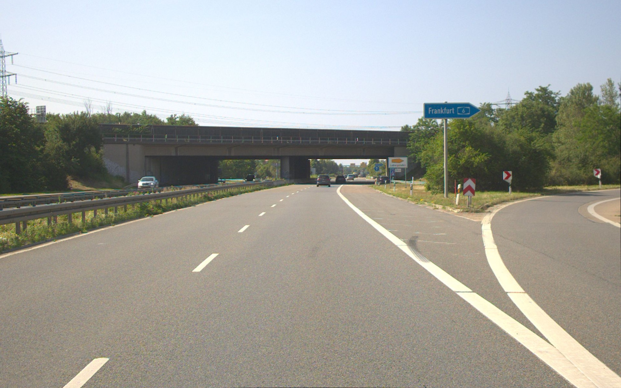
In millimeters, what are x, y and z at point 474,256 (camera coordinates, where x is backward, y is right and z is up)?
(-20276, 3047, -1216)

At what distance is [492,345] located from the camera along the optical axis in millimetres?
9944

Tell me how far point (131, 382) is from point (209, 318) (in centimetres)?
332

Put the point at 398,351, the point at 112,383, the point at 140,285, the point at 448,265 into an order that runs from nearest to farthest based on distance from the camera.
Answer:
1. the point at 112,383
2. the point at 398,351
3. the point at 140,285
4. the point at 448,265

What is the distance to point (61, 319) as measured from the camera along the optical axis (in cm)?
1150

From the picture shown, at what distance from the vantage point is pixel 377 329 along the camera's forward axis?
428 inches

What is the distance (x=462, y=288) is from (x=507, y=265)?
3973 mm

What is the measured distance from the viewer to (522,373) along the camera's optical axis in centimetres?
857

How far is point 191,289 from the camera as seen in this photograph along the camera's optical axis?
14478 millimetres

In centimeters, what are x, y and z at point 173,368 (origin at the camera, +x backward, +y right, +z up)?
(-881, -107, -141)

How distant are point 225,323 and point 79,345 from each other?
1.95 meters

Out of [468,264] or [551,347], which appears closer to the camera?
[551,347]

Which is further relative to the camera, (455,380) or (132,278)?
(132,278)

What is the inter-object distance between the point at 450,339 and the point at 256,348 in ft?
6.17

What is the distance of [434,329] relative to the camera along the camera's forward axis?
11060mm

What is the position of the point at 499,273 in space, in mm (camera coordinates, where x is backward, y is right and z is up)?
(-17056, 2937, -1277)

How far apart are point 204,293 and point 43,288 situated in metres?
2.24

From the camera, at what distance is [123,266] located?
708 inches

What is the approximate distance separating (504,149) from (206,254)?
57.5m

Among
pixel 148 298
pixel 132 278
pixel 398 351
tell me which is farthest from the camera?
pixel 132 278

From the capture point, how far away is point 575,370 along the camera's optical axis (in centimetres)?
867

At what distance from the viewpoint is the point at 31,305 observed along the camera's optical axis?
41.2ft
